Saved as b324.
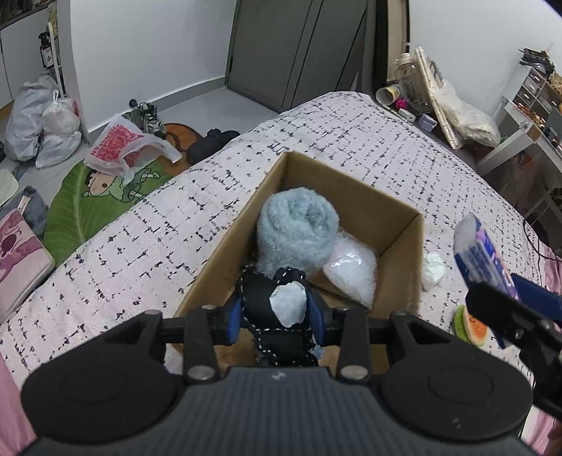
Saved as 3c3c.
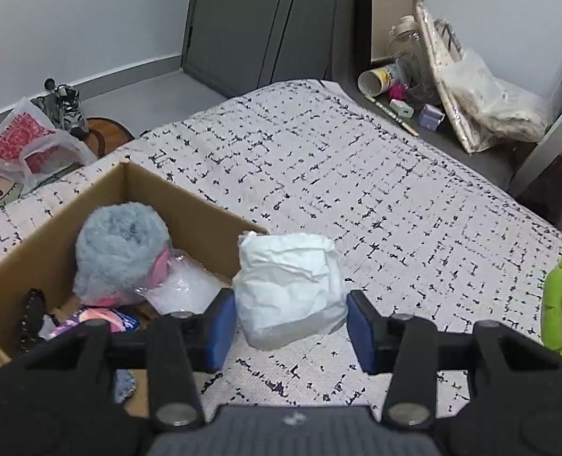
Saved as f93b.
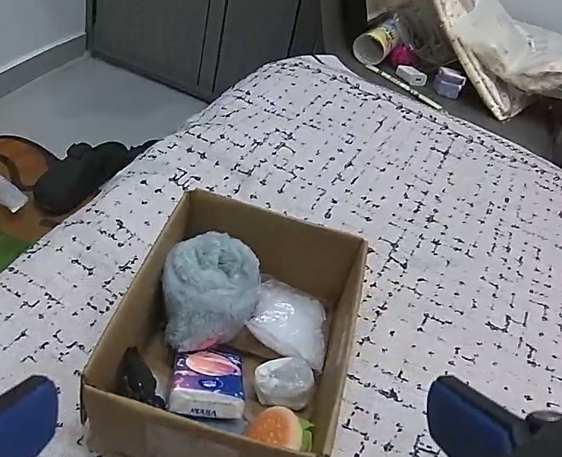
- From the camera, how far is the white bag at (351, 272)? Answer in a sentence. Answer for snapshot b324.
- It's about 25 centimetres away.
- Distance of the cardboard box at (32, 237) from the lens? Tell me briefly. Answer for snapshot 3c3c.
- Looks like 26 centimetres.
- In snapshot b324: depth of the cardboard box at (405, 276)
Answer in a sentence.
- It's 21 centimetres away.
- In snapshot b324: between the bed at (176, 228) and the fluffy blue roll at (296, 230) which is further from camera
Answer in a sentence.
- The bed is further away.
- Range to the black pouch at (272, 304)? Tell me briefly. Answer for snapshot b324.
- Depth: 13 centimetres.
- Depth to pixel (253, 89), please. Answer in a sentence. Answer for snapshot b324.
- Pixel (253, 89) sits about 138 centimetres away.
